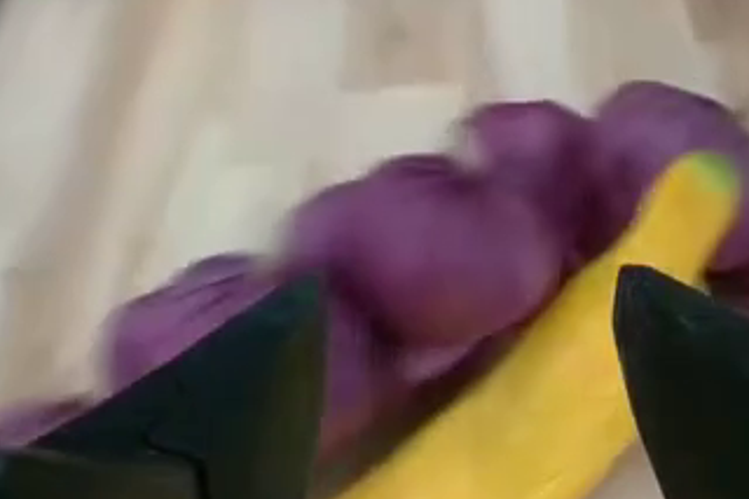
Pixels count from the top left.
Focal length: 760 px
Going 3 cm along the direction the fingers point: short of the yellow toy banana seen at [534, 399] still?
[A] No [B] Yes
B

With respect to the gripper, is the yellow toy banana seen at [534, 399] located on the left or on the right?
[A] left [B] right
B

